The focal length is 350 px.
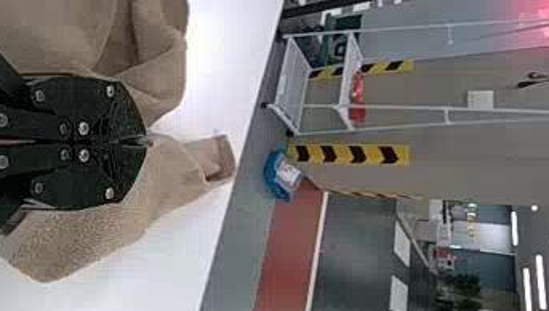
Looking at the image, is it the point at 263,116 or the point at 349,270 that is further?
the point at 349,270

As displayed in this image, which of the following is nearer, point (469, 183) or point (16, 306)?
point (16, 306)

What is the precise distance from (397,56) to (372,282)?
3489 millimetres

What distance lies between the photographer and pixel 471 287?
40.951 feet

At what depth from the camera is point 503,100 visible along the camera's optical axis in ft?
6.367

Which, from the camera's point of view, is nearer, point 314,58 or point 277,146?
point 277,146

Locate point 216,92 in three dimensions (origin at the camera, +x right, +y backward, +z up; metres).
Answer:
(-0.080, -0.471, 0.087)

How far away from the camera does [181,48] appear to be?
363 mm

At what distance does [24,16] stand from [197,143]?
0.735 ft

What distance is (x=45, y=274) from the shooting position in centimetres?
25.5

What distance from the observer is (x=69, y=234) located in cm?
26.2

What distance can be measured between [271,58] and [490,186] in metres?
1.584

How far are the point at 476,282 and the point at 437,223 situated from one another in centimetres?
636.3

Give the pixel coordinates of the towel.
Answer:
(45,4)

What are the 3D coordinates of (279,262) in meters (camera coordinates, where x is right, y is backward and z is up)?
(0.028, -2.380, -0.716)

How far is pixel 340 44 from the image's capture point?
2.634 meters

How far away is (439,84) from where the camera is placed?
215.3cm

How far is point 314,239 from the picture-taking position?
295.3 centimetres
